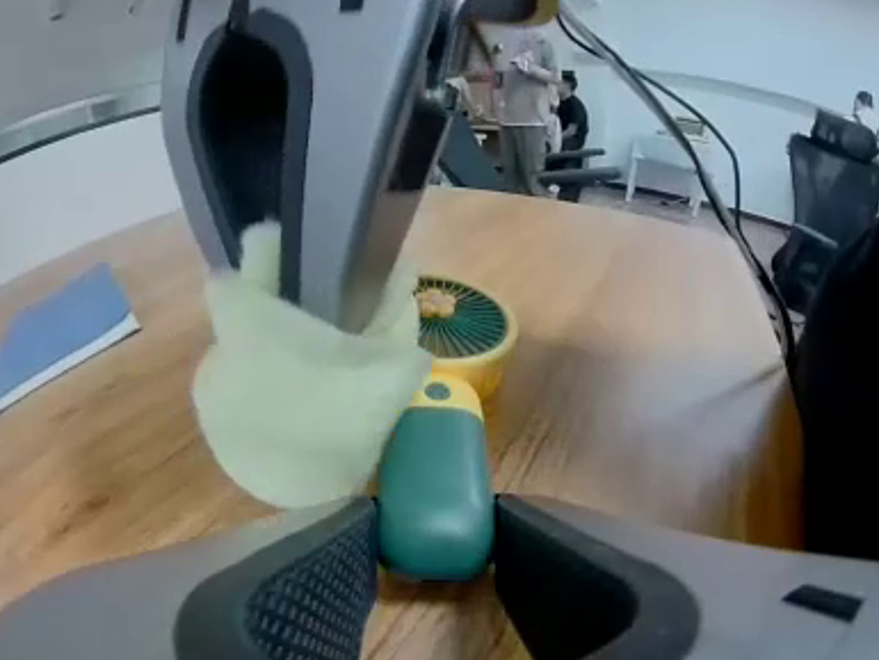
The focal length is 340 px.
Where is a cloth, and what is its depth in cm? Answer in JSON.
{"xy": [297, 403], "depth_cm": 8.4}
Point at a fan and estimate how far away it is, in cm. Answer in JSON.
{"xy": [469, 330], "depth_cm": 13.7}
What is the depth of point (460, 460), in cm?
9.7
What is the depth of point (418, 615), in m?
0.09
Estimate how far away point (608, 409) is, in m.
0.16
